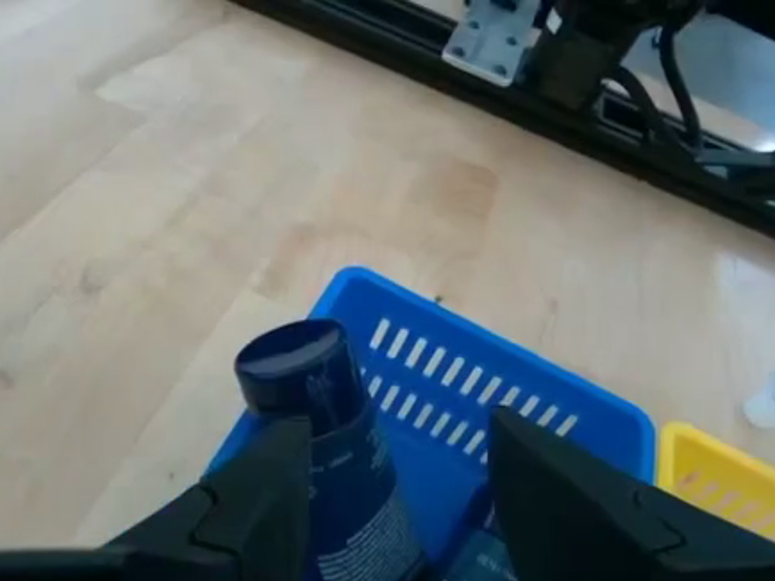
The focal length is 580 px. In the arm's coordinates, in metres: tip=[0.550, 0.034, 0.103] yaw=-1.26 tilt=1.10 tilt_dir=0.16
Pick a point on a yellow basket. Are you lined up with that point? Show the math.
Yellow basket: at (727, 483)
Going straight down, the gripper lands at: (340, 516)
Gap right in the image ≈ 0.129 m
Gap up in the image ≈ 0.026 m
Image right, in the arm's axes = (cos(yaw), sin(yaw)) = (cos(-1.26), sin(-1.26)) = (0.306, -0.952)
Image up, in the arm's axes = (-sin(yaw), cos(yaw)) = (0.952, 0.306)
Move = gap right × image right + gap up × image up = 0.129 × (0.306, -0.952) + 0.026 × (0.952, 0.306) = (0.064, -0.115) m
Goal = tip + move = (0.550, 0.034) + (0.064, -0.115) = (0.614, -0.081) m
Length of the move = √(0.064² + (-0.115)²) = 0.132 m
Lined up (within 0.02 m)? 0.132 ≥ 0.02, so no
